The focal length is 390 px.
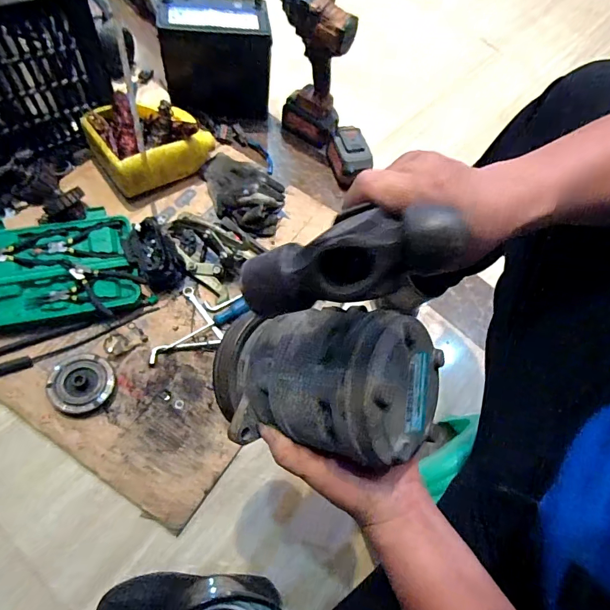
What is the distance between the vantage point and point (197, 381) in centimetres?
70.1

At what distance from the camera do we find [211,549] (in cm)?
58.4

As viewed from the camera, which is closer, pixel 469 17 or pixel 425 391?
pixel 425 391

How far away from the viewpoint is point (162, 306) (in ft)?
2.49

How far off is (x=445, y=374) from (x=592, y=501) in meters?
0.53

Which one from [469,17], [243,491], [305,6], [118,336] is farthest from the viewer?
[469,17]

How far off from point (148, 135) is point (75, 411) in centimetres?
55.8

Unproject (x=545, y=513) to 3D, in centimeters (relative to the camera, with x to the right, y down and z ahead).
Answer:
(17.9, 15.6, 28.0)

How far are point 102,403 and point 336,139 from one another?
0.74 meters

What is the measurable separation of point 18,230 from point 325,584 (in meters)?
0.84

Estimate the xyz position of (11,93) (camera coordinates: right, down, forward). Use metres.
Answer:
(-0.567, -0.404, 0.793)

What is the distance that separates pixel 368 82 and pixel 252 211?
2.289ft

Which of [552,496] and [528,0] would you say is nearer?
[552,496]

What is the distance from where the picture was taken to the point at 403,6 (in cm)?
135.2

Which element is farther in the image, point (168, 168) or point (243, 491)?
point (168, 168)

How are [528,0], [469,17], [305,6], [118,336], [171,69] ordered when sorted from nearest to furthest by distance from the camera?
[118,336]
[305,6]
[171,69]
[469,17]
[528,0]

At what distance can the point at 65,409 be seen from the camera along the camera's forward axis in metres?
0.63

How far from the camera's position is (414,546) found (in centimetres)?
26.1

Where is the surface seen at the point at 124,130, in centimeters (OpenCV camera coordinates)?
(-36.1, -34.5, 81.5)

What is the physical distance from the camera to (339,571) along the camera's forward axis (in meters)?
0.59

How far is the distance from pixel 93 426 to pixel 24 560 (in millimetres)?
208

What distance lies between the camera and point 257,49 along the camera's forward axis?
0.90 metres

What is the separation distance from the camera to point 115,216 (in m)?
0.81
